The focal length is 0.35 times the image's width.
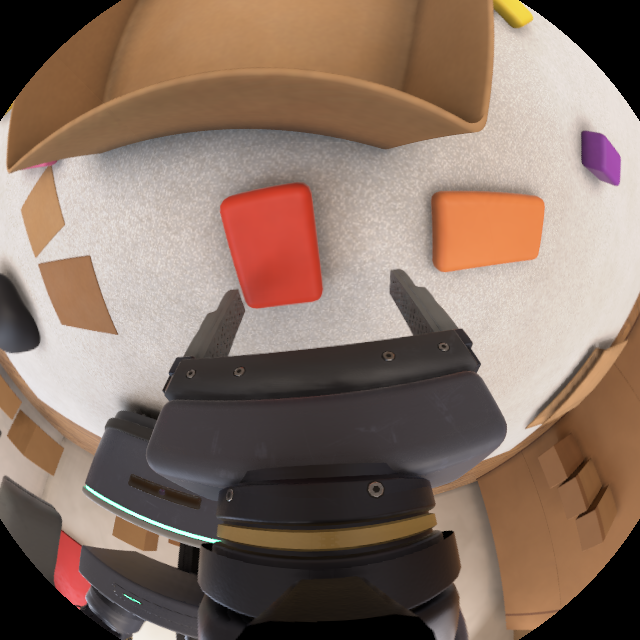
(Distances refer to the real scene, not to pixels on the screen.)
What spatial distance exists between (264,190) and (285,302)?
9.2 cm

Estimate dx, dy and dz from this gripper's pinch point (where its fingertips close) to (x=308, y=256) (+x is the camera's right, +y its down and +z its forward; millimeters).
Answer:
(-5, -26, 3)

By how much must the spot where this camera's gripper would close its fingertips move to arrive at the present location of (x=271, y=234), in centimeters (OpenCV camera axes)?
(-3.1, -4.0, -1.0)

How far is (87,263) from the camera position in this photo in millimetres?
175

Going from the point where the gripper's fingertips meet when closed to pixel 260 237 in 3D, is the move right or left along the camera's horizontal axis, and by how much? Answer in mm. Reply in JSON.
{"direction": "left", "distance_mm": 39}

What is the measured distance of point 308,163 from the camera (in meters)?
0.152

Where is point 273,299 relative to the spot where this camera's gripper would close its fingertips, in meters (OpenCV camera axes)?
(-0.035, 0.005, 0.023)

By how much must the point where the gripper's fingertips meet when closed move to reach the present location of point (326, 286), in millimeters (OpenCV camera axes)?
(10, -11, 58)

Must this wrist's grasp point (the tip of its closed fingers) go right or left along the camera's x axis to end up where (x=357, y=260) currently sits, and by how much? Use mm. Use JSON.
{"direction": "right", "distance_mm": 39}

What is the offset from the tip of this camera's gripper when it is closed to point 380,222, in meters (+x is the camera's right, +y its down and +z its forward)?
(0.057, -0.064, 0.021)

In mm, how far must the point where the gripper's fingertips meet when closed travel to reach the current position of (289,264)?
29

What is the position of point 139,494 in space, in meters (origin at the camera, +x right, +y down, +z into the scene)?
(-0.294, 0.284, 0.205)

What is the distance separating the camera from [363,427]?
5.2 centimetres

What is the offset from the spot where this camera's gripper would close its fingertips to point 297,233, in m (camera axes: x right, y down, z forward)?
(-0.012, -0.040, -0.009)

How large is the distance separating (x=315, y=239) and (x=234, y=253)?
2.47 inches

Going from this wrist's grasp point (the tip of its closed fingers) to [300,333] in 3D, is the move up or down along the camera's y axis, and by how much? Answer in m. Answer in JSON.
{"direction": "down", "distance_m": 0.037}

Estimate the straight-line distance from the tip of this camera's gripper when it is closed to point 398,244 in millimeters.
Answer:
97

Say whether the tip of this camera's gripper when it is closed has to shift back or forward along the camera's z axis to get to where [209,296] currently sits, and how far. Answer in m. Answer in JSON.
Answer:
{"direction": "forward", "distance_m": 0.058}

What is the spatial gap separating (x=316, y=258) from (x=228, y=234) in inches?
2.75

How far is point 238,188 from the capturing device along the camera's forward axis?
160 mm
